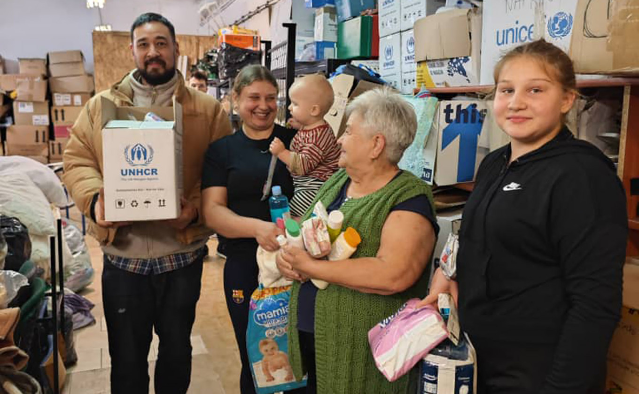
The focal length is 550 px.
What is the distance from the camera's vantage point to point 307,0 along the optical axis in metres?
4.37

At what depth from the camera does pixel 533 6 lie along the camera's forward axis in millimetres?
2053

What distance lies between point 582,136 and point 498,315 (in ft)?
2.75

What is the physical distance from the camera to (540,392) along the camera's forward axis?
3.93 ft

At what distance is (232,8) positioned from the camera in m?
8.80

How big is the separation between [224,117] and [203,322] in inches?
74.8

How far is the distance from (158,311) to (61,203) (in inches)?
80.9

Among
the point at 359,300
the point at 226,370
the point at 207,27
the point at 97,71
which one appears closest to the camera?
the point at 359,300

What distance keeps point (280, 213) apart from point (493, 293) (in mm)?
865

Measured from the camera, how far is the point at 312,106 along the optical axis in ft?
6.84

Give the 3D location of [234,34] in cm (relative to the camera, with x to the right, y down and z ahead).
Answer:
(-82, -156, 525)

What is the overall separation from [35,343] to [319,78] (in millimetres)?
1582

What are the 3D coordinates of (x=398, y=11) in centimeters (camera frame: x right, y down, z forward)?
(45, -107, 315)

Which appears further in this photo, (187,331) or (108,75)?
(108,75)

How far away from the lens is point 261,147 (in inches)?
80.2

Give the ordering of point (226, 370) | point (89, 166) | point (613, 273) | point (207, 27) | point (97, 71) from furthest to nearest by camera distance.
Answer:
point (207, 27)
point (97, 71)
point (226, 370)
point (89, 166)
point (613, 273)

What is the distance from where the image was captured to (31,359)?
2.17 m

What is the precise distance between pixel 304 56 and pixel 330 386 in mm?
3153

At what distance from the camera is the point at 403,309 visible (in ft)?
4.85

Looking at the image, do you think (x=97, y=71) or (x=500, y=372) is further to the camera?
(x=97, y=71)

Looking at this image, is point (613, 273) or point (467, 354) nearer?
point (613, 273)

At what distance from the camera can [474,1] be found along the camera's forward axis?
2.48 metres

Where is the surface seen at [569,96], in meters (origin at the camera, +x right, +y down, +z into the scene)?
(0.56, -0.22, 1.21)
